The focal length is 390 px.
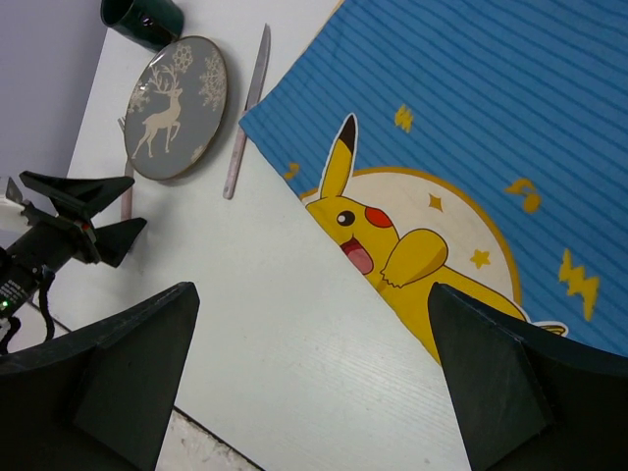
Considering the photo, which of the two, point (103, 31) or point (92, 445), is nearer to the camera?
point (92, 445)

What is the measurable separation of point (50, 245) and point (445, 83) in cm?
47.4

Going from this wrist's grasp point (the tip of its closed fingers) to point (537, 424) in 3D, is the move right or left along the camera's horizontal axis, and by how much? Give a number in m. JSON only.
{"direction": "right", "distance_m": 0.044}

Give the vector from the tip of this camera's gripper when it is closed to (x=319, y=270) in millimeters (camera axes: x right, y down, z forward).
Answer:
(9, 18, 262)

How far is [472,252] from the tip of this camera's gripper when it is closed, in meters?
0.231

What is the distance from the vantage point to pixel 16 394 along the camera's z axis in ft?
0.198

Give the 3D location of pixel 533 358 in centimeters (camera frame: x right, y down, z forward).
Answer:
(4.4, 2.5, 7.6)

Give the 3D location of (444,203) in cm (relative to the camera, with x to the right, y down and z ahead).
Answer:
(12.2, -2.8, 35.0)

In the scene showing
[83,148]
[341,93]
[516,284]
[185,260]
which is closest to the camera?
[516,284]

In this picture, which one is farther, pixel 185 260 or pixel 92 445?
pixel 185 260

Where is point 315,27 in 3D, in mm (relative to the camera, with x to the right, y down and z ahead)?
(6, -248, 461)

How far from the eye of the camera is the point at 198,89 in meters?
0.544

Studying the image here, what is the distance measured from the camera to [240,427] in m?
0.433

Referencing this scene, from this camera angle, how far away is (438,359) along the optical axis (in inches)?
13.17

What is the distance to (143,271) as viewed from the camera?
559 millimetres

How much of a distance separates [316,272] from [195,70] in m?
0.352

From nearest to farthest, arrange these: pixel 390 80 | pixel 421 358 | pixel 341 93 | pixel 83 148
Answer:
pixel 421 358 < pixel 390 80 < pixel 341 93 < pixel 83 148

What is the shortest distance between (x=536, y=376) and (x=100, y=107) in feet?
2.569

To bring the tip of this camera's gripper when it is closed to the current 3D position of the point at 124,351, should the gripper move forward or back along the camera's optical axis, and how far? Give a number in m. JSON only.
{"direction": "back", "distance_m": 0.056}

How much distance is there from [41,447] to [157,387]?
0.045m

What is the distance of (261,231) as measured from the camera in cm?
45.9

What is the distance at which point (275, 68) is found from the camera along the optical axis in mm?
484

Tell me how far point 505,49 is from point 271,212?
0.285 m

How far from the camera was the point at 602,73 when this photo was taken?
302mm

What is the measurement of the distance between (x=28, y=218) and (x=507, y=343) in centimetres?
55.7

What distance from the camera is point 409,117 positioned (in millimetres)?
381

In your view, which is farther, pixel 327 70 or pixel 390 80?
pixel 327 70
